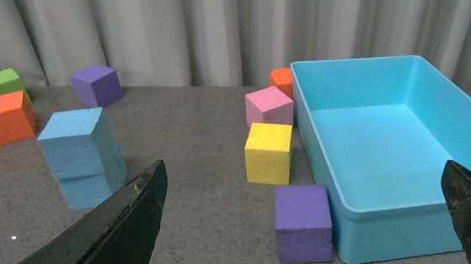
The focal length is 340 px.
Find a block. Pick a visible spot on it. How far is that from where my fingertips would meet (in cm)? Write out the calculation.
Where the fingertips would meet: pixel (296, 169), depth: about 10.0 cm
Block: pixel (302, 207), depth: about 36.1 cm
Forward = object depth - fingertip depth = 36.1 - 10.0 = 26.1 cm
Right of the fingertips: about 2.7 cm
Down from the fingertips: about 10.0 cm
Distance = sqrt(forward^2 + right^2 + down^2) = sqrt(26.1^2 + 2.7^2 + 10.0^2) = 28.1 cm
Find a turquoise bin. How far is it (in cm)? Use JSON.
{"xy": [382, 121], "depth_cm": 59.5}
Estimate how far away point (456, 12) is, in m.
0.636
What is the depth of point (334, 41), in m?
0.693
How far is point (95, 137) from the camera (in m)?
0.388
